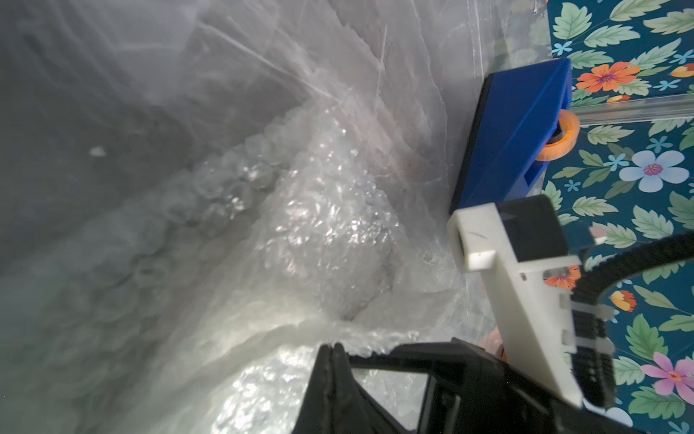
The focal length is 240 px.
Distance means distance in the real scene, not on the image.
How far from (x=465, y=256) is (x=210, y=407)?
133 mm

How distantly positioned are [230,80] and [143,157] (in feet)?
0.136

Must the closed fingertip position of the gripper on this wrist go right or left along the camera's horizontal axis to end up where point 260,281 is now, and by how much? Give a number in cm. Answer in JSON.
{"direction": "left", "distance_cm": 3.8}

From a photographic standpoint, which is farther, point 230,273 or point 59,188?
point 230,273

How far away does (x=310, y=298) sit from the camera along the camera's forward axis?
5.37 inches

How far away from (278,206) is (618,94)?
768 mm

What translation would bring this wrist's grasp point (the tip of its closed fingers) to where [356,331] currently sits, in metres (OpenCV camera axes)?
(0.010, 0.010, 0.042)

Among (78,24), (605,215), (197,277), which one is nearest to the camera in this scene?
(78,24)

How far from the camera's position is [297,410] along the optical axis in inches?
5.33

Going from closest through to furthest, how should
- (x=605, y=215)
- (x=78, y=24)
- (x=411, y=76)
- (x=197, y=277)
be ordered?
(x=78, y=24), (x=197, y=277), (x=411, y=76), (x=605, y=215)

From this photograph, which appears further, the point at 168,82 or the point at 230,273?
the point at 230,273

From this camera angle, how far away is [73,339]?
77 millimetres

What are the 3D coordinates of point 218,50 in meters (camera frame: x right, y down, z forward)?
(-0.046, -0.060, 0.092)

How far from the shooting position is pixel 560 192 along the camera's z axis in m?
0.637

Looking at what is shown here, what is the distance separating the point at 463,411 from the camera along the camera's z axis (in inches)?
3.90

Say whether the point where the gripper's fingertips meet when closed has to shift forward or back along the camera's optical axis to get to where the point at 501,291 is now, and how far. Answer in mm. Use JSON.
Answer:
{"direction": "forward", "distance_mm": 23}

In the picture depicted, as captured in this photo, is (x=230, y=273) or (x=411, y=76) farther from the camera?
(x=411, y=76)

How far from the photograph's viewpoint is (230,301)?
0.108 m

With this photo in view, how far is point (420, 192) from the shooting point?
205mm

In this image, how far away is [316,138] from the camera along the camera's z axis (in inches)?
4.96

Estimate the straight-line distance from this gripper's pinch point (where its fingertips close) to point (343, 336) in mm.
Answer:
43

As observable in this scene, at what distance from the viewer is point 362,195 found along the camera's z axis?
6.09 inches

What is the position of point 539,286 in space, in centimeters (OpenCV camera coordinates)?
(9.2, 3.0, 11.1)

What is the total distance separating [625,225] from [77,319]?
2.910 ft

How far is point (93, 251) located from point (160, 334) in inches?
1.44

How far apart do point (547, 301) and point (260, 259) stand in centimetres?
13.3

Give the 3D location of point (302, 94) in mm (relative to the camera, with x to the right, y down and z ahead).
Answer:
(-18, -56, 117)
